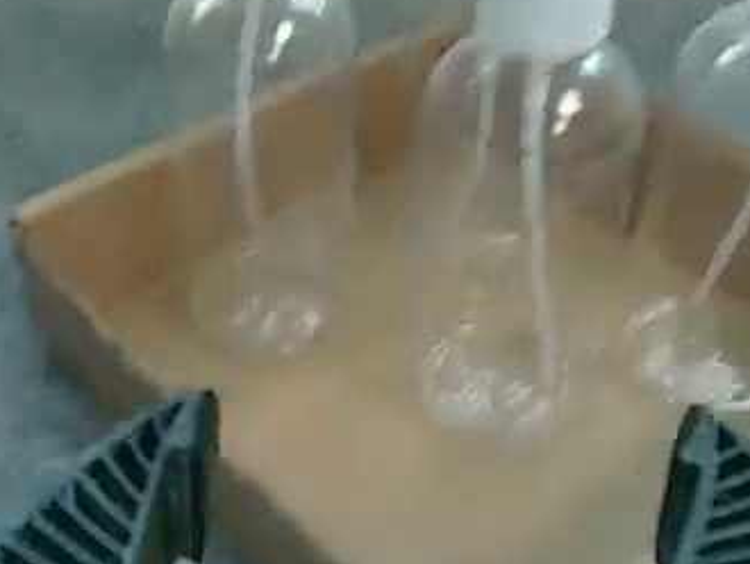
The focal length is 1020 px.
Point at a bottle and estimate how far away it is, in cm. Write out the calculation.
Location: (532, 128)
Edges: (426, 94), (643, 118)
Span in pixels = sqrt((643 - 426)**2 + (118 - 94)**2) = 218 px
True span ~ 4.2 cm
Depth = focal length * true span / span in pixels = 1020 * 4.2 / 218 = 19.7 cm
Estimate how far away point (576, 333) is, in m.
0.262
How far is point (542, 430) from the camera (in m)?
0.239
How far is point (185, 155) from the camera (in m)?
0.227
